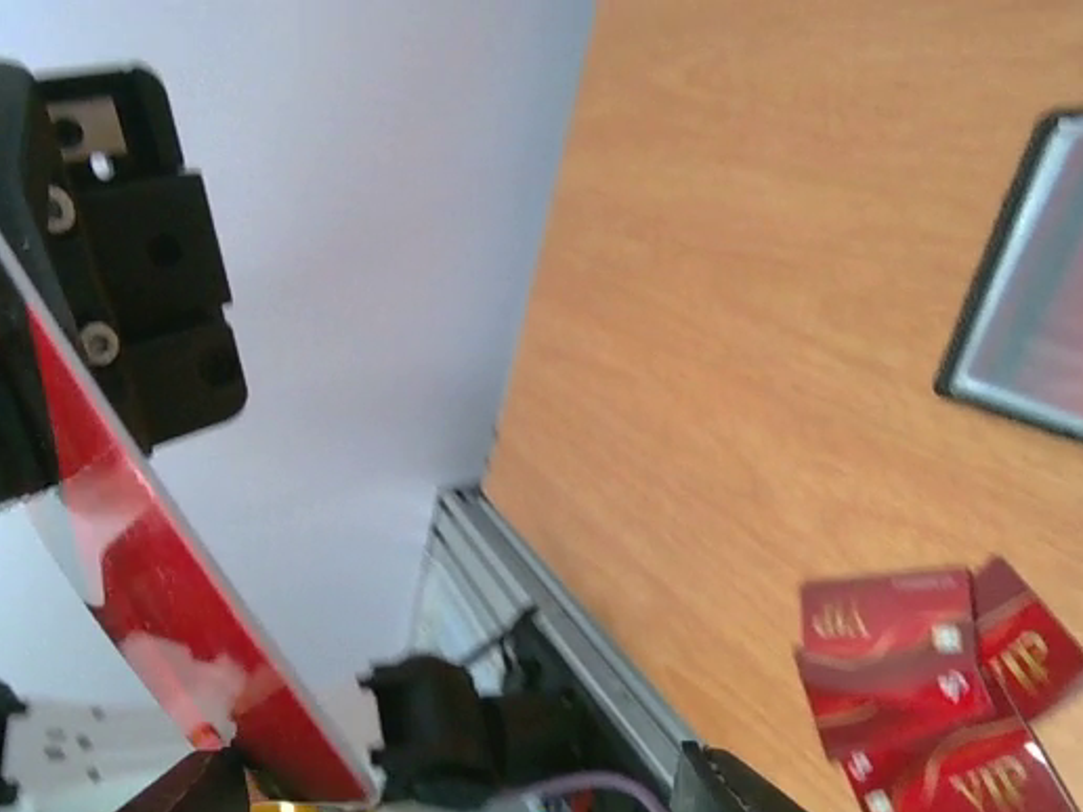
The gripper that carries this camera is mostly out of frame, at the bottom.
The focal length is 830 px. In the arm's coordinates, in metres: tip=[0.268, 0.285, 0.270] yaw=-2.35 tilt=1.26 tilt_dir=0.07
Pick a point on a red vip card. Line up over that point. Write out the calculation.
Red vip card: pixel (1033, 655)
Going straight down, the gripper lands at: (460, 790)
Gap right in the image ~ -0.098 m (measured in the arm's xy plane; from this camera angle, the point appears right of the landing spot)
Gap up in the image ~ 0.023 m
Image right, in the arm's axes = (cos(yaw), sin(yaw)) = (cos(-2.35), sin(-2.35)) = (-0.703, -0.711)
Image up, in the arm's axes = (-sin(yaw), cos(yaw)) = (0.711, -0.703)
Move = gap right * image right + gap up * image up = -0.098 * (-0.703, -0.711) + 0.023 * (0.711, -0.703) = (0.085, 0.054) m
Target = tip + move = (0.268, 0.285) + (0.085, 0.054) = (0.353, 0.339) m
Distance to move = sqrt(0.085**2 + 0.054**2) = 0.101 m
Lined up before the move (within 0.02 m)? 0.101 >= 0.02, so no
